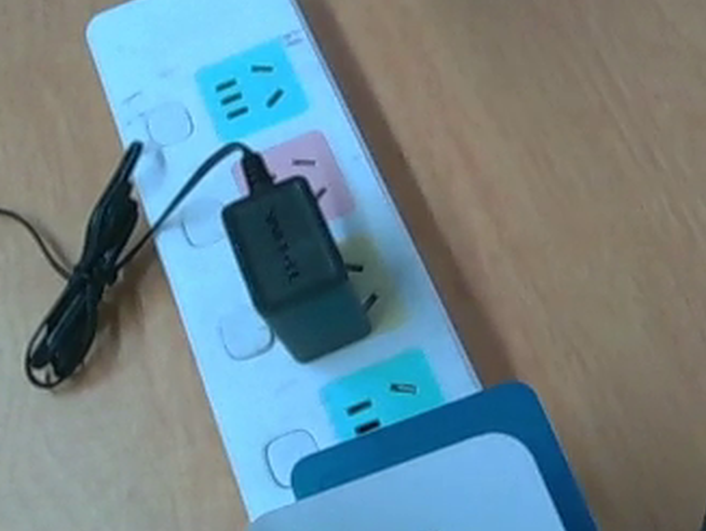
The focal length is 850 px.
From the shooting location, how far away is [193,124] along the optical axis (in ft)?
0.97

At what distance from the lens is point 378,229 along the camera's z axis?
0.28 m

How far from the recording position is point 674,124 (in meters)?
0.32

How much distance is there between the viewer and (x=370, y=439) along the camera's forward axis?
0.639 ft

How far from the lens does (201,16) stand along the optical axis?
12.32 inches

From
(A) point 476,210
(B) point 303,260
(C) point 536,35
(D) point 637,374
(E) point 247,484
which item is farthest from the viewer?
(C) point 536,35

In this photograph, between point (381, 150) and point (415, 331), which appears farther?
point (381, 150)

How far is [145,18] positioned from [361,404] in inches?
6.63

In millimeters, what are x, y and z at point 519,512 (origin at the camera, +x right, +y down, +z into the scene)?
(27, 41, 143)

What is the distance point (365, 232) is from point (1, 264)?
0.474ft

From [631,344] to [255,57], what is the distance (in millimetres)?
163

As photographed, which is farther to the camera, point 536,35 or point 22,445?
point 536,35

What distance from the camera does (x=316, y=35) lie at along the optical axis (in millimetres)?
342

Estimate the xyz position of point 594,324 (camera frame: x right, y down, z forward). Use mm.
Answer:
(81, 20, 290)

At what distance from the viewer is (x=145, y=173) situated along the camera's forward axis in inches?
11.46

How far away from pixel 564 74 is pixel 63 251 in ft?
0.66

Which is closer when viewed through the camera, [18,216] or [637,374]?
[637,374]

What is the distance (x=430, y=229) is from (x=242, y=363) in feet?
0.29

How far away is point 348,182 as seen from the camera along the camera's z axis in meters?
0.28

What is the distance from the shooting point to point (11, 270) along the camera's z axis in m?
0.32

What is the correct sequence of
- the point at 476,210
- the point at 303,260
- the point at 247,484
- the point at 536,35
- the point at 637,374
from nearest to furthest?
1. the point at 303,260
2. the point at 247,484
3. the point at 637,374
4. the point at 476,210
5. the point at 536,35

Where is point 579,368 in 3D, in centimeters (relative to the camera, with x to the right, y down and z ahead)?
(7.4, 3.4, 28.5)

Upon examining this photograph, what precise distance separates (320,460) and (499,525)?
60 millimetres
